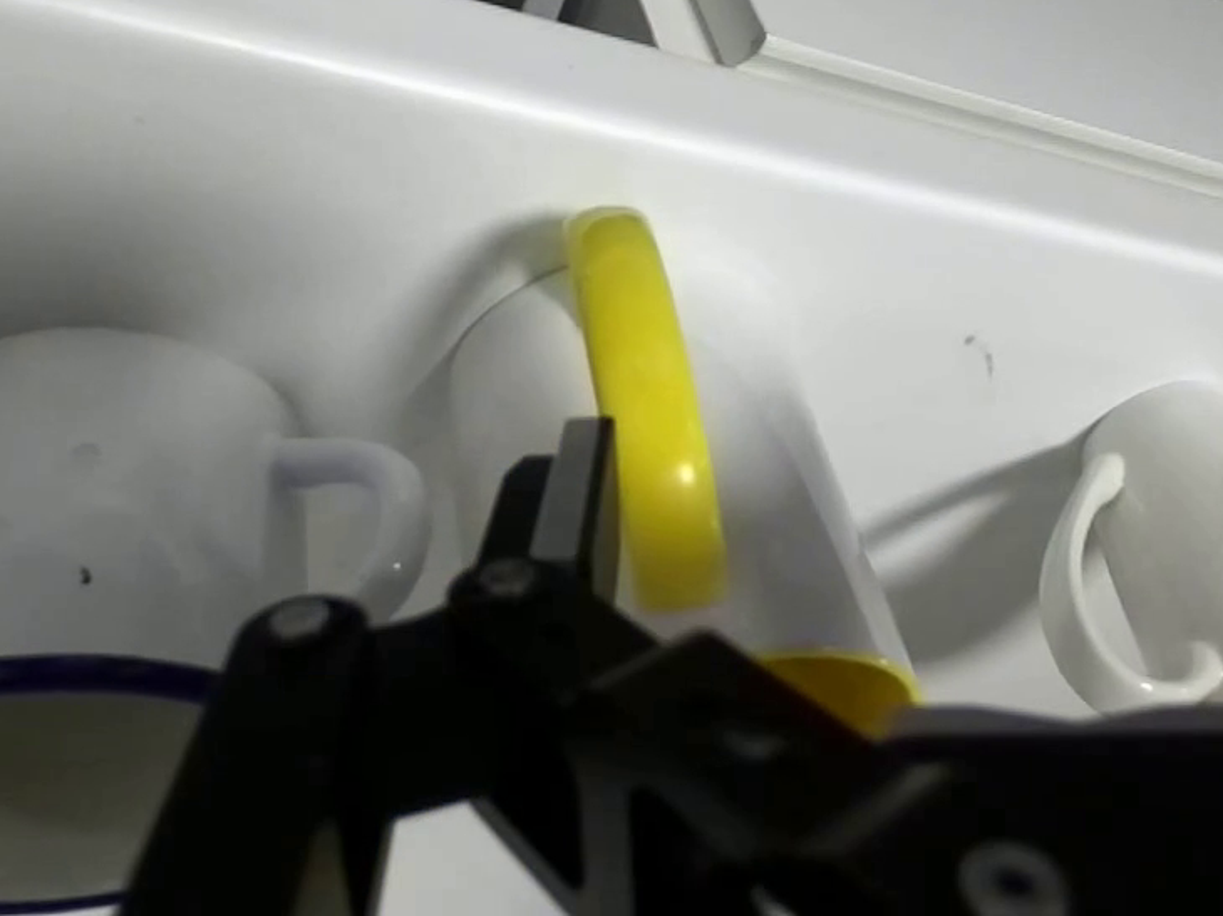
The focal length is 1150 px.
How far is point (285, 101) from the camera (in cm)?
20.0
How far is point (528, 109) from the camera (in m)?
0.21
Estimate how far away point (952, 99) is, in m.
0.32
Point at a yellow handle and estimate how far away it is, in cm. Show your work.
Position in the image: (617, 273)
Edges: (608, 207), (688, 606)
Apparent size = √((688 - 608)² + (606 - 207)²) = 407 px
Physical size ≈ 7.1 cm
Distance from the camera = focal length × physical size / apparent size = 1150 × 7.1 / 407 = 20.1 cm
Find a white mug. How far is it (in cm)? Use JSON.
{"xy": [87, 528], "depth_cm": 19.1}
